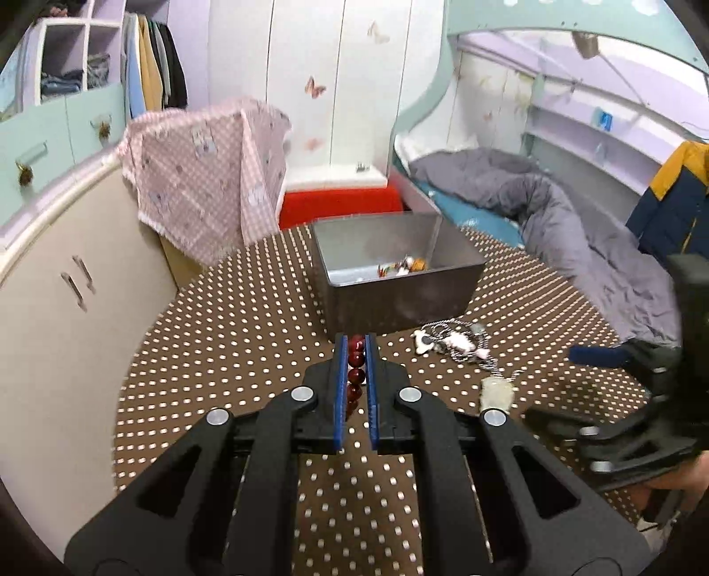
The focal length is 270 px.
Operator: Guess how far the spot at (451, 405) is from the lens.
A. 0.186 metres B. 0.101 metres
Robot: A.
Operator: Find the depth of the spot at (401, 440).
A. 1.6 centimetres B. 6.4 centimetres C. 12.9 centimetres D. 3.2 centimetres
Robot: B.
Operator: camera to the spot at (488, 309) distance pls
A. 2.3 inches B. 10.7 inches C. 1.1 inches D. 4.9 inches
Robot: B.
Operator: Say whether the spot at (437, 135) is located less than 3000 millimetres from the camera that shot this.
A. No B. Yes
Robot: B.
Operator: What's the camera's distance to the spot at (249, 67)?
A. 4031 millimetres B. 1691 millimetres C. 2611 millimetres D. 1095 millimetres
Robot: D.
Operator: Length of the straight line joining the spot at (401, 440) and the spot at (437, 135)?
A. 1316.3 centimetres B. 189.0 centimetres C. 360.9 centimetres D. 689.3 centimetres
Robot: B.
